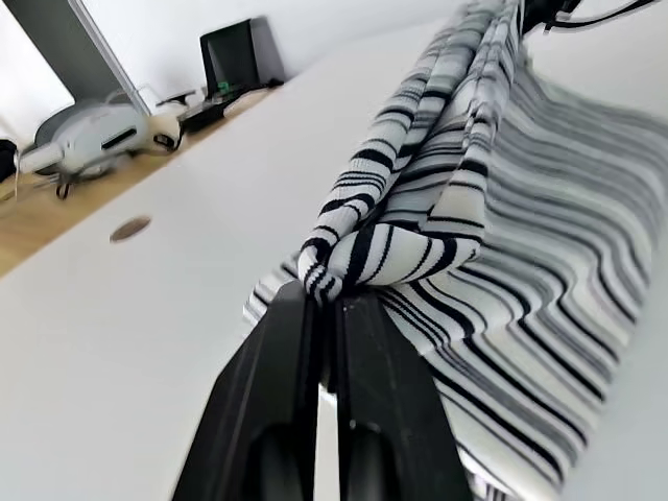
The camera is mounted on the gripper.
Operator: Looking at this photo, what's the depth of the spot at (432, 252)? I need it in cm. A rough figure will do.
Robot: 9 centimetres
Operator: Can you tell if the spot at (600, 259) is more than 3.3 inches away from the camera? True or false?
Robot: True
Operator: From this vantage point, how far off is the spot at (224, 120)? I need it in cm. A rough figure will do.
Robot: 63 centimetres
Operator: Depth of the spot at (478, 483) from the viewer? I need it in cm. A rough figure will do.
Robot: 11 centimetres
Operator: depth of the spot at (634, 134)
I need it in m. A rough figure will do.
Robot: 0.22 metres
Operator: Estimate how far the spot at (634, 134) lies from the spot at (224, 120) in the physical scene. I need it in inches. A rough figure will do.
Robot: 25 inches
